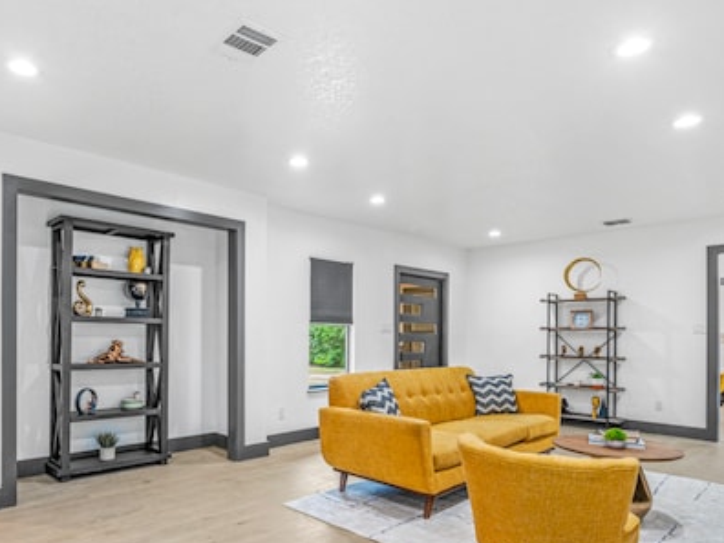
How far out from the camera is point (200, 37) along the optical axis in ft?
8.48

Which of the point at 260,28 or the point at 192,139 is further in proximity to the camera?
the point at 192,139

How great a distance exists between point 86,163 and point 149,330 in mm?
1667

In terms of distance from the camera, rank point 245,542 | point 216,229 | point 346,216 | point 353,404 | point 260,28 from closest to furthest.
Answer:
point 260,28, point 245,542, point 353,404, point 216,229, point 346,216

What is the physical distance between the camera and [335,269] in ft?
22.0

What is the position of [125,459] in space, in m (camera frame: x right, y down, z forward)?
(-2.13, 1.69, 4.50)

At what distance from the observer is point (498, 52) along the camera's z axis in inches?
113

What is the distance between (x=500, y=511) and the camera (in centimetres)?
241

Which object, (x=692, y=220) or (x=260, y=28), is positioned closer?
(x=260, y=28)

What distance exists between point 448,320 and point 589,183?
3646 mm

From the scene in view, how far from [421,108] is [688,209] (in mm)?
4430

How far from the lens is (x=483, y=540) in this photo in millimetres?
2522

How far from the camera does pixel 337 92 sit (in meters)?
3.25

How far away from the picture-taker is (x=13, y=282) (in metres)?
3.57

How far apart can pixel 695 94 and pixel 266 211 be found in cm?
368

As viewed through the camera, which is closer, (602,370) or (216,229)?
(216,229)

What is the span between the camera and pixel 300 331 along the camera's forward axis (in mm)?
6174

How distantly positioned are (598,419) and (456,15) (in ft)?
20.5

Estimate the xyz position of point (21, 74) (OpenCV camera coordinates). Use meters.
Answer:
(-1.87, -1.08, 2.83)

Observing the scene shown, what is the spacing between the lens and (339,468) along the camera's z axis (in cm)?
411

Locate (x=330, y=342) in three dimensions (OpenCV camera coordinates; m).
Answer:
(-0.43, 0.91, 6.74)

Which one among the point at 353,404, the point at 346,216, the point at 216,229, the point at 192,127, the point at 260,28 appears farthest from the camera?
the point at 346,216

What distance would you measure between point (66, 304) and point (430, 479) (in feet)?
10.4
